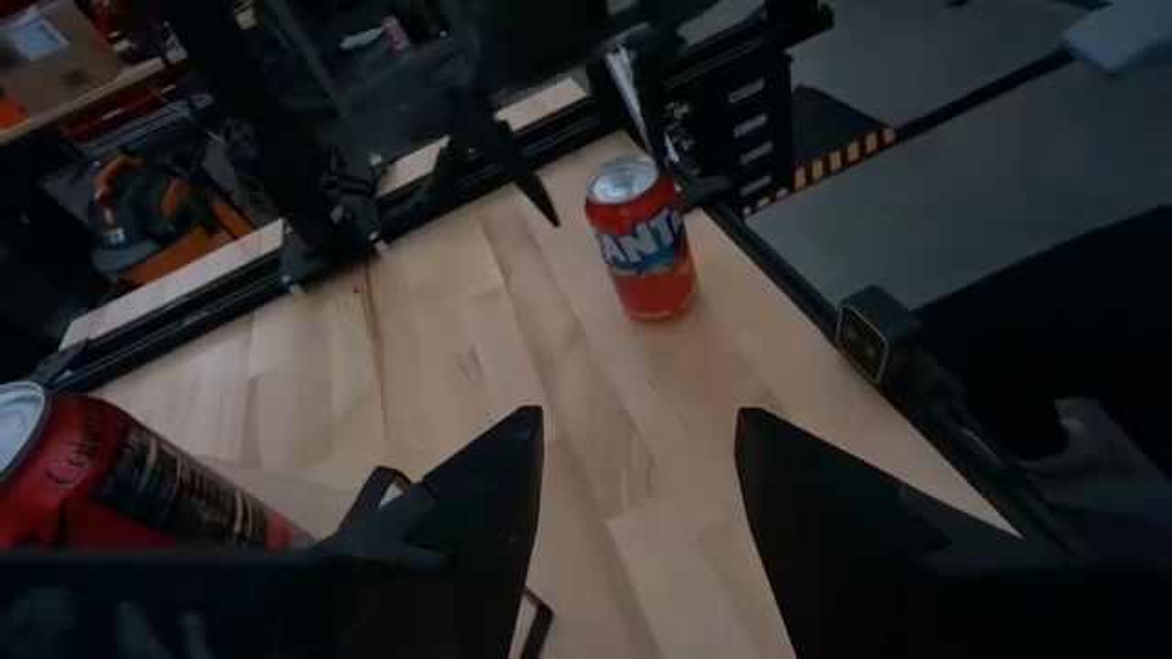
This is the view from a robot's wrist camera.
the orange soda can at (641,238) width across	6 centimeters.
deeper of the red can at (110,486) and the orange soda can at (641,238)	The orange soda can.
